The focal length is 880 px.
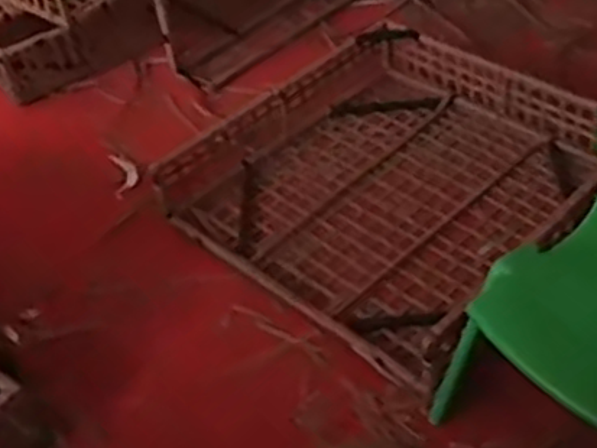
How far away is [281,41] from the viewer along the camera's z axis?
7.016ft

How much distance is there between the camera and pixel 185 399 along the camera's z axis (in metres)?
1.38

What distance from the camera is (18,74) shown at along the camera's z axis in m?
2.03

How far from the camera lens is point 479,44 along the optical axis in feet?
7.39

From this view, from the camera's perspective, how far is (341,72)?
6.275 feet

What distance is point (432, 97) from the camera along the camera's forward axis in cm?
193.3

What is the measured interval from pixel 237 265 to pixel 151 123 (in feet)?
1.72

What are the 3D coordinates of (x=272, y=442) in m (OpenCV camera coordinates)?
(-0.039, 0.331, 1.335)

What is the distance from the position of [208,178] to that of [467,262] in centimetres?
52.0

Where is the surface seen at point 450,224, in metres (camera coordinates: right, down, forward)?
(0.280, 0.001, 1.609)

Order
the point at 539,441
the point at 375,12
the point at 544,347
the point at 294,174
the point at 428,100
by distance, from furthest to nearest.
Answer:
the point at 375,12 → the point at 428,100 → the point at 294,174 → the point at 539,441 → the point at 544,347

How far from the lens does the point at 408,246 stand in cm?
156.5

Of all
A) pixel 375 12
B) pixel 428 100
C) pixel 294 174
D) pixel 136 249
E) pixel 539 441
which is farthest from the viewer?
pixel 375 12

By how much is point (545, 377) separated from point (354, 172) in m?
0.80

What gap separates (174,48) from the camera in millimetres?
2053

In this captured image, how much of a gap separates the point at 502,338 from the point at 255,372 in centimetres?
47.9

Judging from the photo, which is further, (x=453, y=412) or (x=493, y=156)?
(x=493, y=156)

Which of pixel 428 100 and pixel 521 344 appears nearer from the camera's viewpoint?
pixel 521 344

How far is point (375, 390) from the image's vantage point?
1.33 meters

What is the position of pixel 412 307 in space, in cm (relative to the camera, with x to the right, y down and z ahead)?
(18.9, 13.8, 144.6)

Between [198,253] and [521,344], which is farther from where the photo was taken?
[198,253]

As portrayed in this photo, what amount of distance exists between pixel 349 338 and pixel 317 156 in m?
0.53

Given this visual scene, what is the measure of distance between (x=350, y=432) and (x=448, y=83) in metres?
0.92
